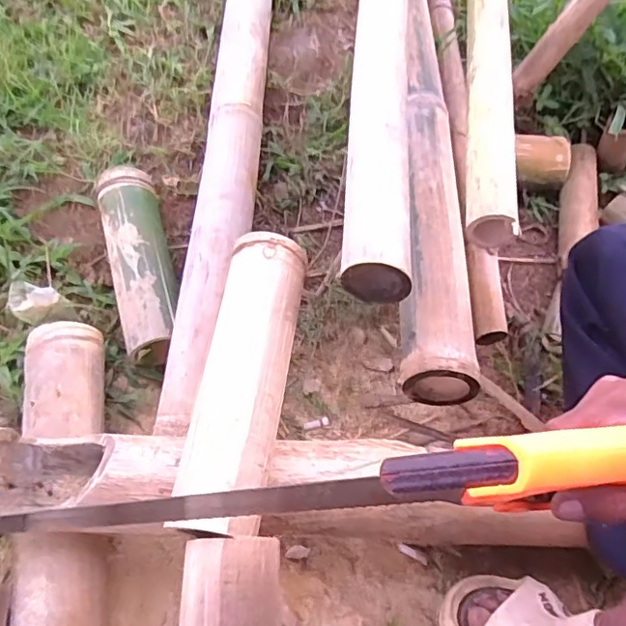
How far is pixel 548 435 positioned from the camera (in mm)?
286

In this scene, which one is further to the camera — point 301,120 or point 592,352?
point 301,120

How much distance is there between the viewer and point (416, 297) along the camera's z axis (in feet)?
2.058

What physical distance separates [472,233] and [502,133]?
0.356 ft

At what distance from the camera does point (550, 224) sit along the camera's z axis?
81.7cm

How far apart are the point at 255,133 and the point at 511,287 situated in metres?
0.432

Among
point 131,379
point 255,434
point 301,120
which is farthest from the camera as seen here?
point 301,120

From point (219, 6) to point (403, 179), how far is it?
0.707 m

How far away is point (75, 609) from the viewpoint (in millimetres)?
509

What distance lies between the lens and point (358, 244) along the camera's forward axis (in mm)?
498

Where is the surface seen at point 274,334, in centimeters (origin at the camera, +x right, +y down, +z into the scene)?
(-3.5, 2.0, 50.5)

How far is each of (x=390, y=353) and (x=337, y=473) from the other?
0.848 ft

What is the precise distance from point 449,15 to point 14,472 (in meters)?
0.892

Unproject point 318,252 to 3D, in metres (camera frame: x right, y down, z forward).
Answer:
(0.008, -0.090, 0.835)

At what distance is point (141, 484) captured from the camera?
49.7cm

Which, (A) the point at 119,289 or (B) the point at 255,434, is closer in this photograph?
(B) the point at 255,434

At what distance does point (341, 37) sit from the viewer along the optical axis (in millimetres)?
970

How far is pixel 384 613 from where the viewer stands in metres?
0.565

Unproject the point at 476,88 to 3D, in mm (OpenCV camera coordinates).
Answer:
(175, -239, 595)

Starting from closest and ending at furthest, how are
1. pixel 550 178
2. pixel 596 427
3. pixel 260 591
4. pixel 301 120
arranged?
pixel 596 427
pixel 260 591
pixel 550 178
pixel 301 120

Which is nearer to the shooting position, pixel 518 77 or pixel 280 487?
pixel 280 487

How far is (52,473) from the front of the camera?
55.9cm

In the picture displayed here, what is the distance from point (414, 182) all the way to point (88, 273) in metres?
0.489
